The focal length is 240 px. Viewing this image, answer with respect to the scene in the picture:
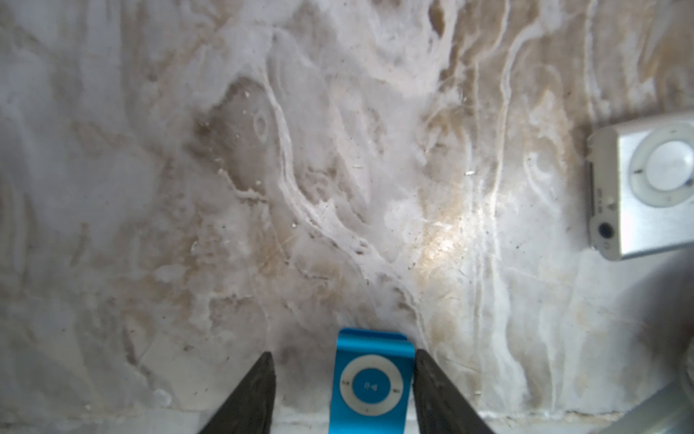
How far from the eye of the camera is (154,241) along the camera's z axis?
0.09 meters

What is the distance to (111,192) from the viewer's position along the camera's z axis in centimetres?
9.0

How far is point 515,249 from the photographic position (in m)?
0.09

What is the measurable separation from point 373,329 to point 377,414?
26 mm

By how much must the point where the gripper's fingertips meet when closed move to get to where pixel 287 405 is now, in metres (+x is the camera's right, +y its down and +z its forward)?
(-0.023, 0.019, 0.006)

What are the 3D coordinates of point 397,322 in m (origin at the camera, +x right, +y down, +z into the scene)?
(0.022, 0.035, 0.095)

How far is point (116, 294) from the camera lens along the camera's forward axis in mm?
97

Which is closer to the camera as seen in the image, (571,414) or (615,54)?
(615,54)

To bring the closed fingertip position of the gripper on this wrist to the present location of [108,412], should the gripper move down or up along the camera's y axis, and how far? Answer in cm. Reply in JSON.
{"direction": "down", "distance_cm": 2.5}

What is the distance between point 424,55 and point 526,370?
0.12 m

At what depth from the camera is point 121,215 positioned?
0.09 meters

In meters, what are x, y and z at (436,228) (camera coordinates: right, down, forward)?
(0.035, 0.001, 0.090)

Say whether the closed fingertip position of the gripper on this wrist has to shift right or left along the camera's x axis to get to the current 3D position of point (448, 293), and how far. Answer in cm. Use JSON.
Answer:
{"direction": "right", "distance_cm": 4.1}

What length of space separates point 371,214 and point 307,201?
2.4 centimetres

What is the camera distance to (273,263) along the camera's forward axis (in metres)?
0.09

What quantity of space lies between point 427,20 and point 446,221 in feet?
0.21

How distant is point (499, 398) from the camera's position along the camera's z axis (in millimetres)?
99

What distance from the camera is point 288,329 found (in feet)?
0.32

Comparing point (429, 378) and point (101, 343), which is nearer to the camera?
point (429, 378)

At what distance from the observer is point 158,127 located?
87mm

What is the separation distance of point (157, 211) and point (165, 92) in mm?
40

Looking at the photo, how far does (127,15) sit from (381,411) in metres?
0.15

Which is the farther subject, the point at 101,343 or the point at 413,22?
the point at 101,343

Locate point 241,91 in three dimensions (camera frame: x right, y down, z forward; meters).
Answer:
(-0.035, -0.043, 0.084)

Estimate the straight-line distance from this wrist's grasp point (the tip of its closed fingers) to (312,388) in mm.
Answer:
18
